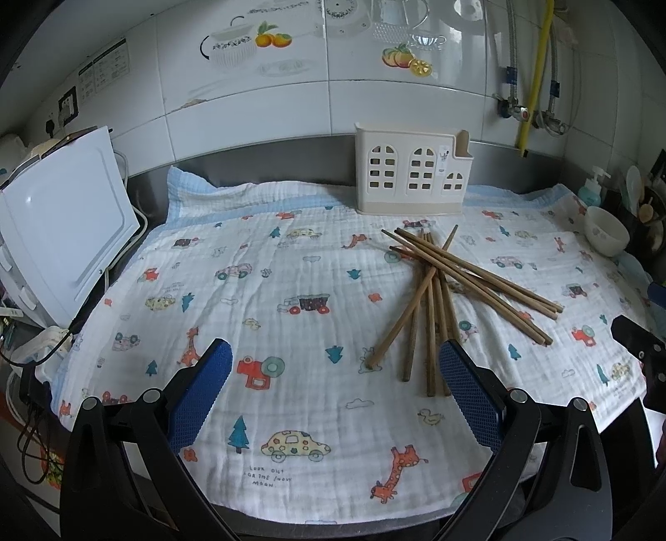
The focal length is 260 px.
Operator: From the camera's point of view, is the cream house-shaped utensil holder at column 412, row 175 more than 20 inches away?
Robot: no
Operator: Guess how far the patterned white cloth at column 271, row 316 is from the lens. Tell me briefly.
Robot: It's 10.1 inches away.
Operator: Which one is more in the foreground, the point at column 274, row 138 or the point at column 548, row 345? Tell me briefly.
Robot: It's the point at column 548, row 345.
Operator: how much further back is the point at column 390, row 382 compared to the point at column 520, row 390
Tell me briefly.
Robot: Looks like 5.3 inches.
Operator: Camera-to-point at column 458, row 362 range? Tell me briefly.
Robot: Its depth is about 3.6 inches.
Operator: Tell me the distance between the camera and the point at column 497, row 418. Tell me briefly.
Robot: I'd estimate 2.3 inches.
Operator: How far is the cream house-shaped utensil holder at column 412, row 175 to the point at column 390, row 382? Tell me briefly.
Robot: Around 11.7 inches.
